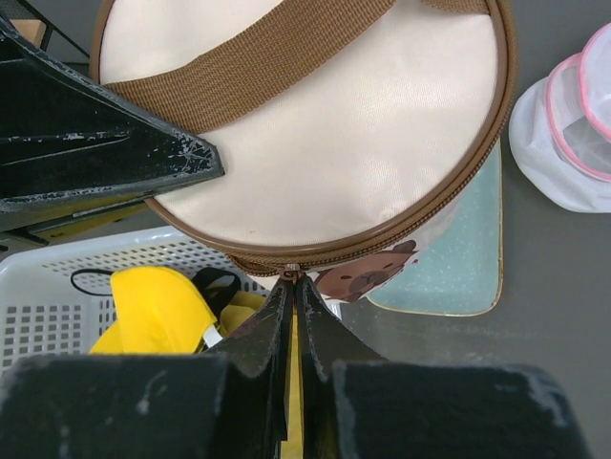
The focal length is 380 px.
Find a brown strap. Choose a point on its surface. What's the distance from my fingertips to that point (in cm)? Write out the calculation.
Where the fingertips would meet: pixel (296, 283), depth: about 14.9 cm
Brown strap: pixel (248, 72), depth: about 14.2 cm
Forward = object depth - fingertip depth = 14.2 - 14.9 = -0.7 cm
Right of the fingertips: about -1.8 cm
Down from the fingertips: about -8.1 cm
Total distance = sqrt(forward^2 + right^2 + down^2) = sqrt((-0.7)^2 + (-1.8)^2 + (-8.1)^2) = 8.3 cm
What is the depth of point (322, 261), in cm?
13.8
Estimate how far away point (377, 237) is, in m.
0.132
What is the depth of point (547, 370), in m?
0.351
